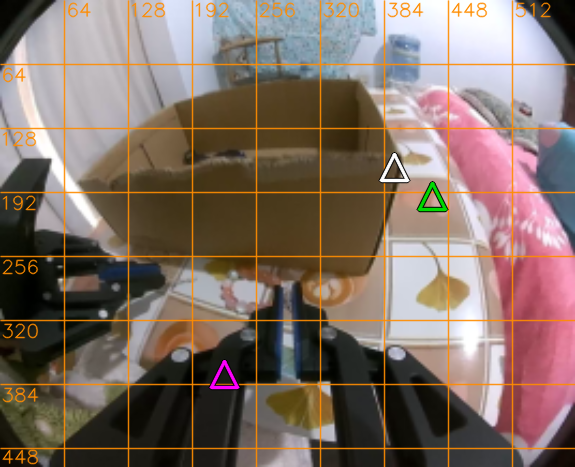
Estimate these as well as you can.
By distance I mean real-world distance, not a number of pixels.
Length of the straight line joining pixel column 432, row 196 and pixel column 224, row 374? 0.254 meters.
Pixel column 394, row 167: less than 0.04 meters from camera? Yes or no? No.
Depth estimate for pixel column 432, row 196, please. 0.206 meters.
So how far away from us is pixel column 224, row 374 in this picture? 0.056 meters.
